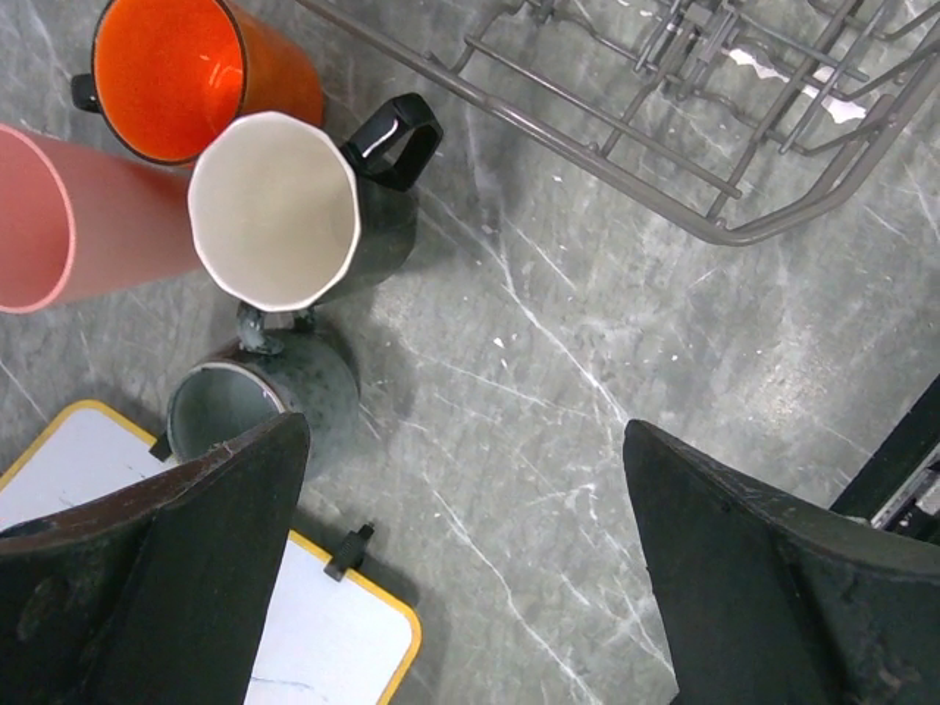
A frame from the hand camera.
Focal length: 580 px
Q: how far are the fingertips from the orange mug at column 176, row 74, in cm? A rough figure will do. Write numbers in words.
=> thirty centimetres
